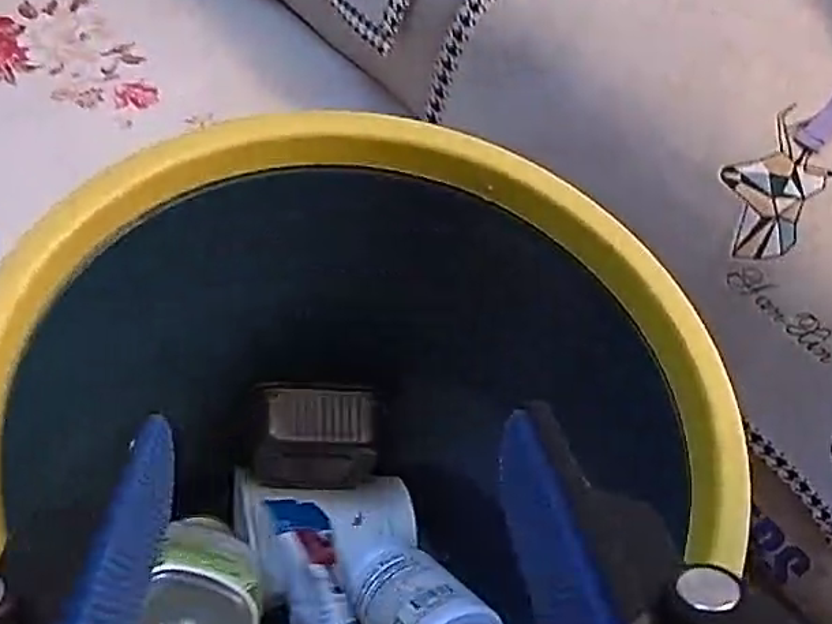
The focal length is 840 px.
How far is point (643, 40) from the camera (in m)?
0.73
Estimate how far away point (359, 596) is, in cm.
36.2
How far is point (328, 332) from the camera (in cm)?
36.1
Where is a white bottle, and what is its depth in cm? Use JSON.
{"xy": [418, 591], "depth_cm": 33.8}
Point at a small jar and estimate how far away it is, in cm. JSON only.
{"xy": [199, 598], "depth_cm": 28.2}
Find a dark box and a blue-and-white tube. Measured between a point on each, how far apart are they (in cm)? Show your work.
Dark box: at (318, 428), depth ≈ 36.9 cm
Blue-and-white tube: at (329, 619), depth ≈ 35.7 cm
Offset in the image plane ≈ 9.0 cm
Depth offset = 36.9 − 35.7 = 1.2 cm
Distance = √(offset in the image plane² + depth offset²) = √(9.0² + 1.2²) = 9.1 cm
